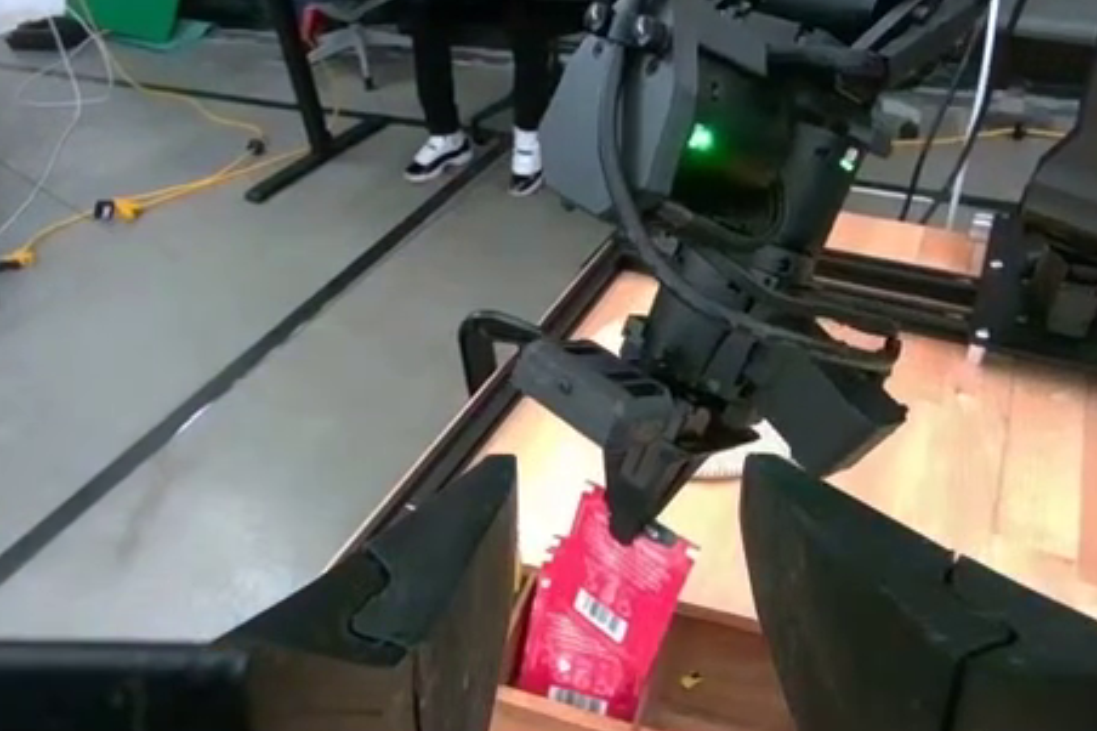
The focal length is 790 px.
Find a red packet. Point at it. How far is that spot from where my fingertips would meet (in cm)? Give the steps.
Where the fingertips would meet: pixel (621, 494), depth: about 11.0 cm
Red packet: pixel (607, 588), depth: about 39.0 cm
Ahead = object depth - fingertip depth = 39.0 - 11.0 = 28.0 cm
Right of the fingertips: about 1.9 cm
Down from the fingertips: about 9.6 cm
Straight-line distance = sqrt(ahead^2 + right^2 + down^2) = sqrt(28.0^2 + 1.9^2 + 9.6^2) = 29.7 cm
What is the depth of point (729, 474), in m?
0.540
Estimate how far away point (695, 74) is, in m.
0.251
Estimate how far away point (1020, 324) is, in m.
0.599
